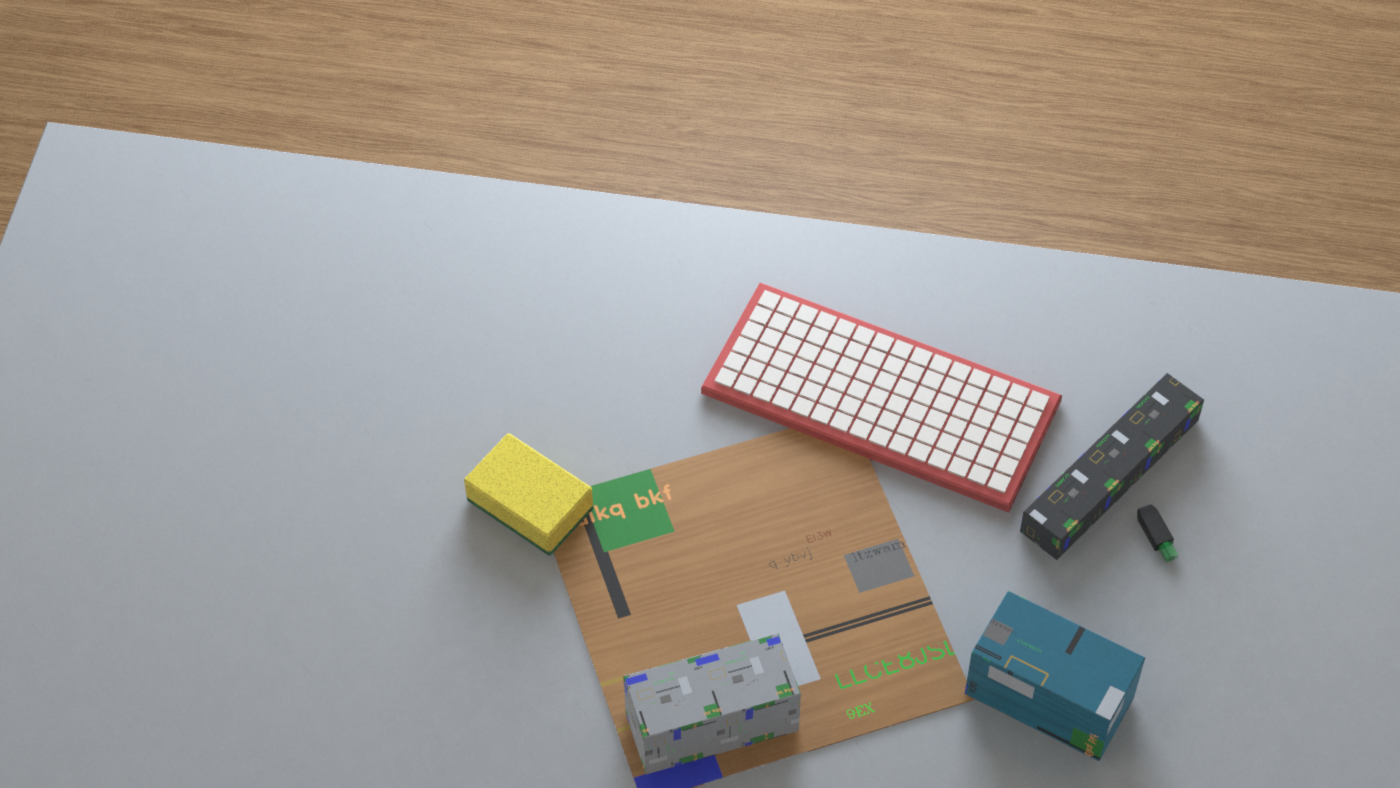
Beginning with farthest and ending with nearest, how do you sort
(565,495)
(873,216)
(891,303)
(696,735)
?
(873,216) > (891,303) > (565,495) > (696,735)

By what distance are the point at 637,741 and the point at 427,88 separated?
1.725m

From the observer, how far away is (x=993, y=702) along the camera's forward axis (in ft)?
7.282

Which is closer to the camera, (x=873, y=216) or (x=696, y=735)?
(x=696, y=735)

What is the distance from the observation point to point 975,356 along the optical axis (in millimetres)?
2429

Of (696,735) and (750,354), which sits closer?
(696,735)

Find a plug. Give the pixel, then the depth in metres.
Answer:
[1157,532], 2.310 metres

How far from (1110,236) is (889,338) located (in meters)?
1.226

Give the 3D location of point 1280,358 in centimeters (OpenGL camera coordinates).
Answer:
(53.4, 3.3, -242.5)

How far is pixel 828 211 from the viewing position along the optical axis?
3.600 metres

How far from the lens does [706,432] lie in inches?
93.90

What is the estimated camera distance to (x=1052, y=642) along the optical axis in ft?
7.141

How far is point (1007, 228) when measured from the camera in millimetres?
3582

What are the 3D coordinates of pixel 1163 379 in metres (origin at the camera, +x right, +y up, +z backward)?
(0.416, 0.013, -2.370)

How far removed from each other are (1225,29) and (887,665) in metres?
1.799

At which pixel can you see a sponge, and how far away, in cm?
[529, 494], 230.7 cm

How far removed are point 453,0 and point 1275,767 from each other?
2021 millimetres

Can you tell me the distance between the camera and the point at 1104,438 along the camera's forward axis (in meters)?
2.336

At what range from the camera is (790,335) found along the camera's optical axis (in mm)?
2426
